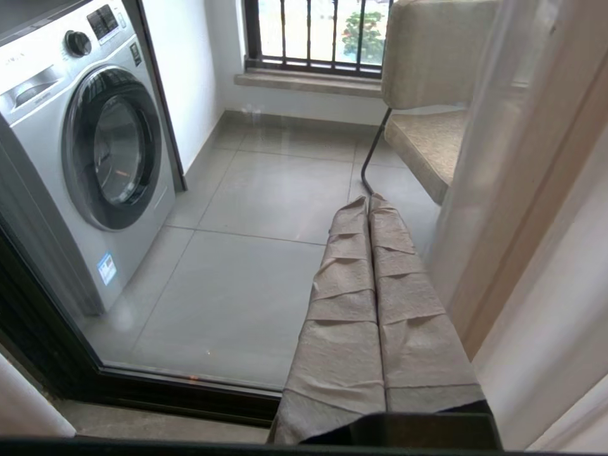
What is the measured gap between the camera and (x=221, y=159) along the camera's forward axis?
1828 mm

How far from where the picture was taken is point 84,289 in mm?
1156

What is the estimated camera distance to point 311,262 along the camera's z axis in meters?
1.436

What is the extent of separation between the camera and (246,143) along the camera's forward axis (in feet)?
6.257

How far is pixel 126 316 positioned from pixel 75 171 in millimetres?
495

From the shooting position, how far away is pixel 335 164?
1808 millimetres

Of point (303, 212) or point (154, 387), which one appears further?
point (303, 212)

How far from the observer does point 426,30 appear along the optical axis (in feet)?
4.388

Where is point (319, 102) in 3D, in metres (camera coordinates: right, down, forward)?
(0.081, -0.582, 1.923)

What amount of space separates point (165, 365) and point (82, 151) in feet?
2.003

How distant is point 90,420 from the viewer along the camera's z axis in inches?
41.30

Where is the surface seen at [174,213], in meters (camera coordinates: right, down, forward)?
(-0.485, -0.053, 1.610)

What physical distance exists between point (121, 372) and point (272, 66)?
1.436 metres

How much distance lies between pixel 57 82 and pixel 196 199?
2.436ft

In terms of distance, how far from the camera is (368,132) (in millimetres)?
1966

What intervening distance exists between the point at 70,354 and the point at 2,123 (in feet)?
1.754

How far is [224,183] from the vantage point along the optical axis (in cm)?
172.0

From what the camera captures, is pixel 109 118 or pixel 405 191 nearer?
pixel 109 118

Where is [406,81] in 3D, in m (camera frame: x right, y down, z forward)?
(0.365, -0.510, 1.417)

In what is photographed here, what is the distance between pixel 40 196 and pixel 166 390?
54.8 centimetres

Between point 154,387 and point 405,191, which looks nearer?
point 154,387
